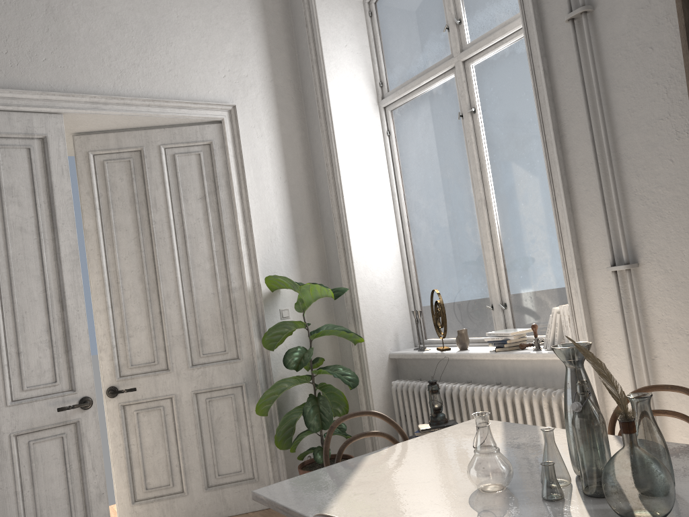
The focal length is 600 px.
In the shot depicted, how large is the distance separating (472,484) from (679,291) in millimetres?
1302

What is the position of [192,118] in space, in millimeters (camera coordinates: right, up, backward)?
(-1088, 1038, -4258)

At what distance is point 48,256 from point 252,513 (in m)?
2.20

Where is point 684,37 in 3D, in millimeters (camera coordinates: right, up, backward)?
(1286, 855, -2256)

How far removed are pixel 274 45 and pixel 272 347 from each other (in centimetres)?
237

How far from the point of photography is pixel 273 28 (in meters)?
4.72

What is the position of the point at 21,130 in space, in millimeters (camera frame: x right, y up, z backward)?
(-1984, 816, -3669)

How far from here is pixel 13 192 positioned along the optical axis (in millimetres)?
3619

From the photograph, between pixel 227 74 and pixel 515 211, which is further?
pixel 227 74

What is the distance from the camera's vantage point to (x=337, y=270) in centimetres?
460

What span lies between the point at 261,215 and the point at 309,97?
1.05 meters

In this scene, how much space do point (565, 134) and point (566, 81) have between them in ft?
0.80

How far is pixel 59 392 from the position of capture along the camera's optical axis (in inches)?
142

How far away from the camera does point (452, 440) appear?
235cm

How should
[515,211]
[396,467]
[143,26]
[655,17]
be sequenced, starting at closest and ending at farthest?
1. [396,467]
2. [655,17]
3. [515,211]
4. [143,26]

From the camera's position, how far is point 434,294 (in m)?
4.46

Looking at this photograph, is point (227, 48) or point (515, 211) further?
point (227, 48)

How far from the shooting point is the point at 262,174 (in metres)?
4.51

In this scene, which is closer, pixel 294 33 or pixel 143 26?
pixel 143 26

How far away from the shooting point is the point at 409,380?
174 inches

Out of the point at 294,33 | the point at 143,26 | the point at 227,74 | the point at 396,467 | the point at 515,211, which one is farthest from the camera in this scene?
the point at 294,33

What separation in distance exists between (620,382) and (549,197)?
125cm

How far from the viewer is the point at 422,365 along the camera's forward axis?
14.0ft
